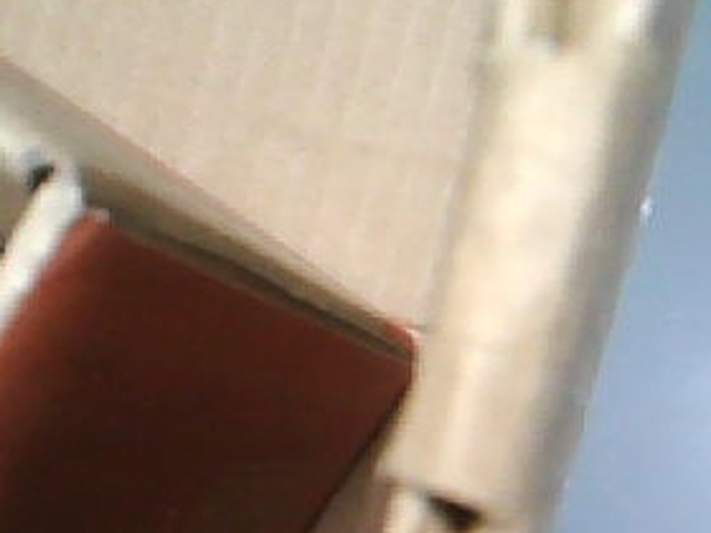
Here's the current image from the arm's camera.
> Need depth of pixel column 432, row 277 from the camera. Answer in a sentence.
From the lens, pixel column 432, row 277 is about 22.7 centimeters away.
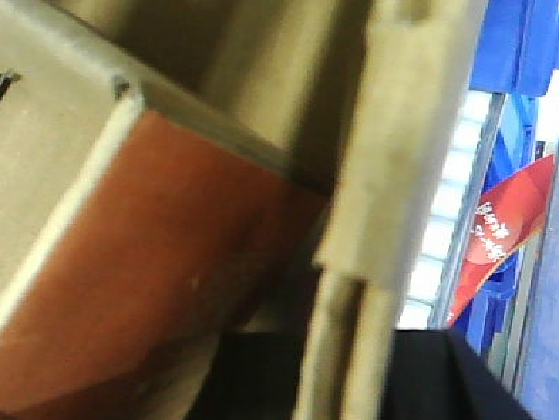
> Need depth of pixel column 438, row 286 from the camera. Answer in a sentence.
From the lens, pixel column 438, row 286 is about 47.0 centimeters away.
